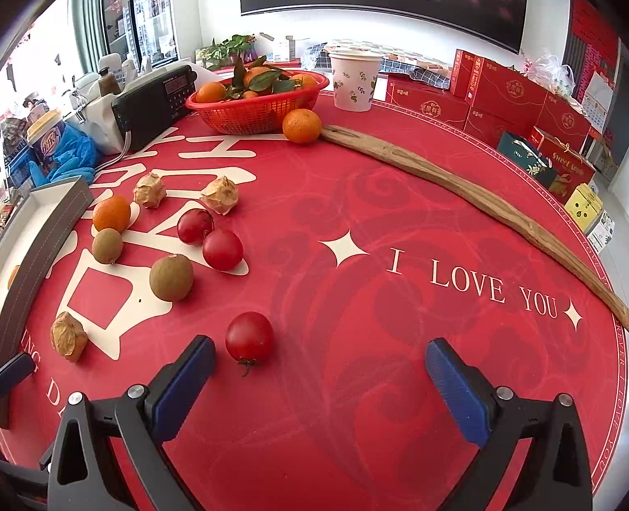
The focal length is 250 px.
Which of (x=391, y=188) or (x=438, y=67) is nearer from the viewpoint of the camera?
(x=391, y=188)

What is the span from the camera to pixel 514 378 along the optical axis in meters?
0.094

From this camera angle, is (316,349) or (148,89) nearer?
(316,349)

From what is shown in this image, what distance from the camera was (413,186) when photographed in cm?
19.1

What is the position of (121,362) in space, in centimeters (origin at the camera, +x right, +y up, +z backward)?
(-11.1, -5.9, -10.2)

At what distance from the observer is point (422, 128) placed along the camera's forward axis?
0.909 ft

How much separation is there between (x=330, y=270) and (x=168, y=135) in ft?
1.037

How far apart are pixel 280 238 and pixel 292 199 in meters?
0.038

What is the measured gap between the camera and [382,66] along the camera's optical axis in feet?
3.500

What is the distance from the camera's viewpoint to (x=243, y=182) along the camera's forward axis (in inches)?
7.62

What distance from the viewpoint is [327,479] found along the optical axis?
7.4 cm

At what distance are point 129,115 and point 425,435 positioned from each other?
1.355ft

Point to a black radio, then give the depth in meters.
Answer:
(153, 101), 0.250 meters

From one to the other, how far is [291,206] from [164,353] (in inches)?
4.90

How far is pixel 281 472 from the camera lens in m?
0.076

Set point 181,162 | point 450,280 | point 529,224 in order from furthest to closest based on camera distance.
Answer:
point 181,162 → point 529,224 → point 450,280

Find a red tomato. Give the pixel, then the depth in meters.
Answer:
(250, 337), 0.098 meters

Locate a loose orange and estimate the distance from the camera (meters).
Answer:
(301, 125), 0.210 meters

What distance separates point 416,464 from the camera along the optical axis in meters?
0.075

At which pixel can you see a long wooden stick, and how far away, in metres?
(479, 200), 0.172 metres

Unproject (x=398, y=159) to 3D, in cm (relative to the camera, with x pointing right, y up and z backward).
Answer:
(7.4, 8.6, -20.3)
